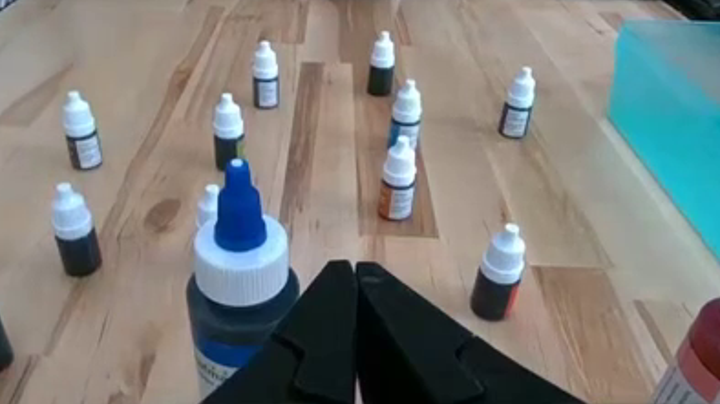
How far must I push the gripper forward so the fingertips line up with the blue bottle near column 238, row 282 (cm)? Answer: 5cm forward.
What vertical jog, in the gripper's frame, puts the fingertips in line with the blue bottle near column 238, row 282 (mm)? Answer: You'd move 28mm down.
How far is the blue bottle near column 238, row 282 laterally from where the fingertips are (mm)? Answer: About 28mm left.
